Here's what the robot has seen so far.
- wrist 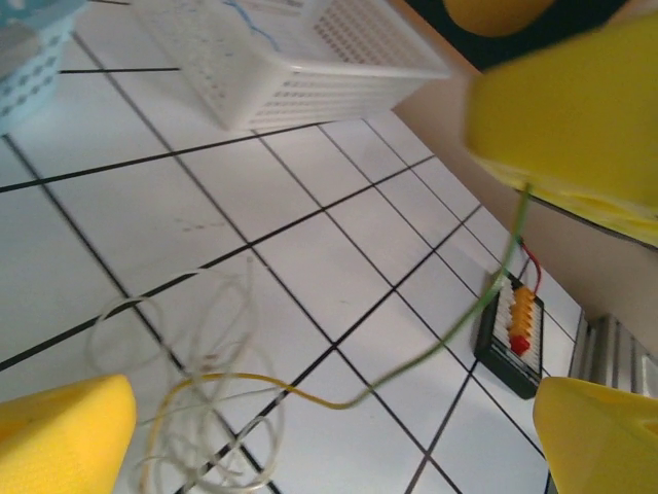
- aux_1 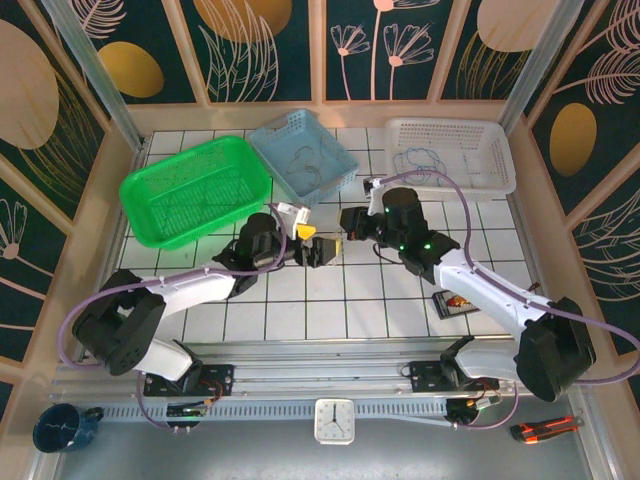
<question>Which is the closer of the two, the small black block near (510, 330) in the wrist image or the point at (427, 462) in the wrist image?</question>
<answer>the point at (427, 462) in the wrist image</answer>
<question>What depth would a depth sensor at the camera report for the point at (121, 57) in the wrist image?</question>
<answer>14.4 inches</answer>
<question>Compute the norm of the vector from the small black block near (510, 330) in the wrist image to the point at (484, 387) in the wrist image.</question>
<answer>2.8 inches</answer>
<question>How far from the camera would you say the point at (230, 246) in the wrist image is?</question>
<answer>12.0 inches</answer>
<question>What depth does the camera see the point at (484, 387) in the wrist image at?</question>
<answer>14.2 inches</answer>
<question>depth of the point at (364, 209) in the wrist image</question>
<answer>16.8 inches</answer>
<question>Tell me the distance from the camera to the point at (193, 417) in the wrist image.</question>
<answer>8.7 inches</answer>
